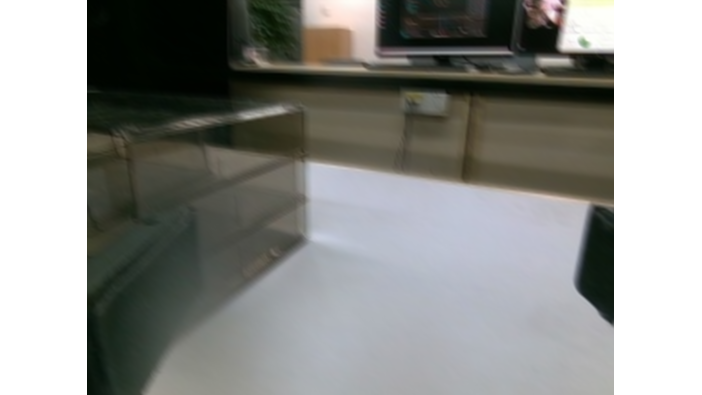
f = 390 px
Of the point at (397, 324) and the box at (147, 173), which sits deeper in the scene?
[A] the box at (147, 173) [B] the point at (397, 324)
[B] the point at (397, 324)
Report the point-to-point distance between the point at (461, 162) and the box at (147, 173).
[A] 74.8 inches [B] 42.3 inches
[B] 42.3 inches
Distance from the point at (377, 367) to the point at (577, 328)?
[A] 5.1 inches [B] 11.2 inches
[A] 5.1 inches
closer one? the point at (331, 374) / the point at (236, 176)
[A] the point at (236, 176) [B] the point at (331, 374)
[B] the point at (331, 374)
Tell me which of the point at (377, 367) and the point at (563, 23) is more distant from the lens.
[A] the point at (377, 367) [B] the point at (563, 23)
[B] the point at (563, 23)
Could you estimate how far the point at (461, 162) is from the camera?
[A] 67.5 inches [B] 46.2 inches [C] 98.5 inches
[B] 46.2 inches
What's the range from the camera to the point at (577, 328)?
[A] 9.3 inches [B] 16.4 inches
[A] 9.3 inches
